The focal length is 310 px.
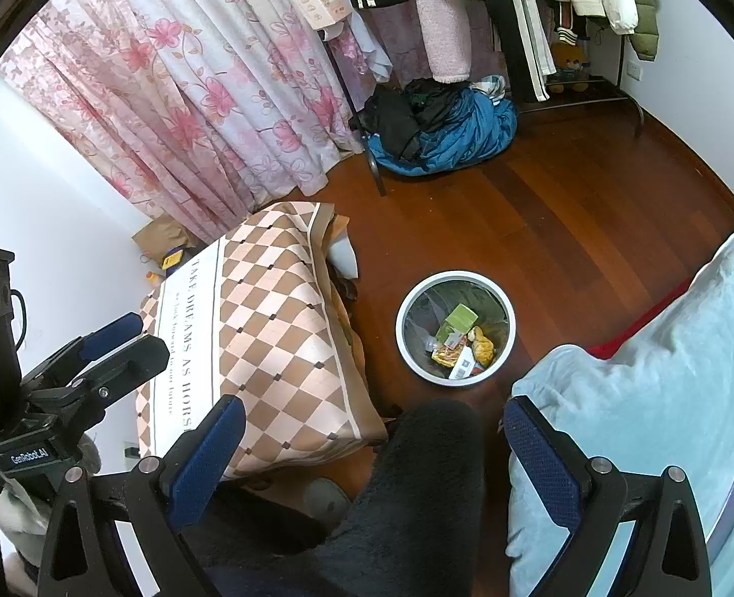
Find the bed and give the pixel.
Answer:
[680, 368]

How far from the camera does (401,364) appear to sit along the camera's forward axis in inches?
36.01

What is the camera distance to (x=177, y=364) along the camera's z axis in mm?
627

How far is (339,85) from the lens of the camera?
106.7 centimetres

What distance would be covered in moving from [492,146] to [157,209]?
61.28 inches

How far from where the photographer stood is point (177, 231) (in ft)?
4.269

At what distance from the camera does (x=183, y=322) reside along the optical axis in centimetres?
67.7

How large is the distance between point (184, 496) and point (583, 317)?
99.5 cm

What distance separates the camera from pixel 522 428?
0.301ft

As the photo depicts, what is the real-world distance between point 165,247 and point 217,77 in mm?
867

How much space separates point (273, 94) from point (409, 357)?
1.091 metres

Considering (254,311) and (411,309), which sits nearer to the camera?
(254,311)

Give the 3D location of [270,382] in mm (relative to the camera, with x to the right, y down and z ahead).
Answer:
(-171, 146, 519)

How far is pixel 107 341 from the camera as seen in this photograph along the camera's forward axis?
0.172 m

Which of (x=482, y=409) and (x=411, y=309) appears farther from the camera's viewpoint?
(x=482, y=409)

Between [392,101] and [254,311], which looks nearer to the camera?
[254,311]

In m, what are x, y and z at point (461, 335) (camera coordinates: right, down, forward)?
(0.226, 0.089, 0.720)

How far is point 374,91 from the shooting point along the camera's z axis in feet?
3.689
